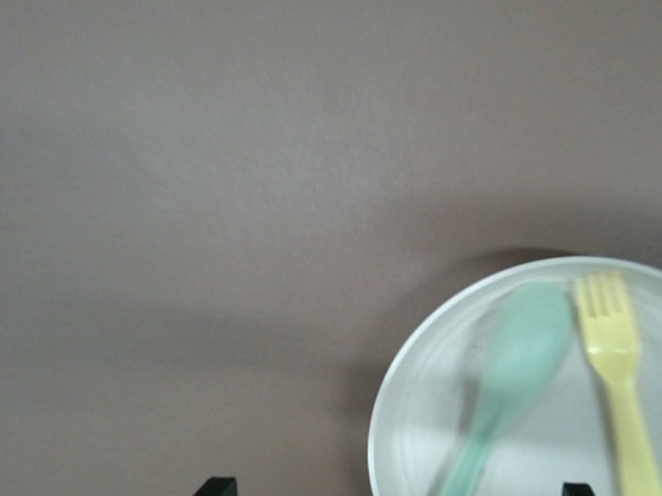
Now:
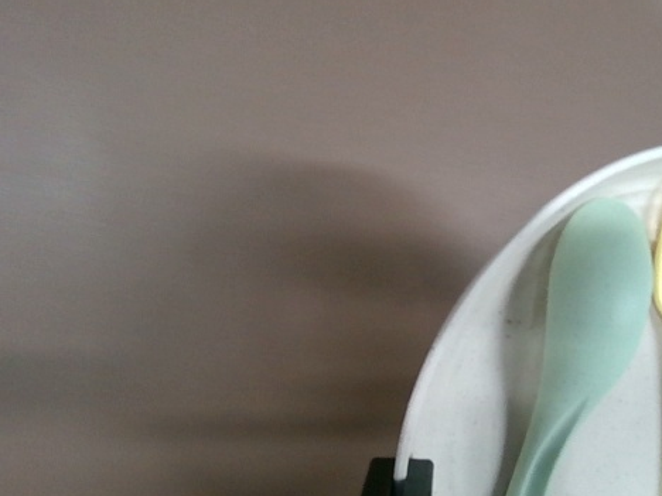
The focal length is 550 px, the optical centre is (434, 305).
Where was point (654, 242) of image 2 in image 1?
moved
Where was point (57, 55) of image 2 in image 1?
[657, 146]
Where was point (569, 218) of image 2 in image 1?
moved
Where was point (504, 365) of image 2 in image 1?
moved
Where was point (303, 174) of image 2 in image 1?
out of view
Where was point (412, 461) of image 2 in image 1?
on the gripper
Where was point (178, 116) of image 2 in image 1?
out of view
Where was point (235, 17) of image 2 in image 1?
out of view
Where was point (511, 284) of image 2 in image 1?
moved
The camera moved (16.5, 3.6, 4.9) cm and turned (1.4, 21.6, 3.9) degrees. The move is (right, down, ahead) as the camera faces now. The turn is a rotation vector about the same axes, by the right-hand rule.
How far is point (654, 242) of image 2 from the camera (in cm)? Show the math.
In image 1: it moved, so can't triangulate
Depth by eye ≈ 17.9 cm
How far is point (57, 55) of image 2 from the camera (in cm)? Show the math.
In image 1: (657, 146)
Lens distortion: small
Corrected for the turn = (657, 146) rotated by (-1.4, -21.6, -3.9) degrees = (428, 164)
Disparity in x = 428 - 57 = 371 px
Pixels from centre = 428 - 434 = -6 px
Depth = (focal length * move right - pixels from centre * move ahead) / disparity = (550 * 16.5 - (-6) * 4.9) / 371 = (9075 - (-29.4)) / 371 = 9104.4 / 371 = 24.5 cm
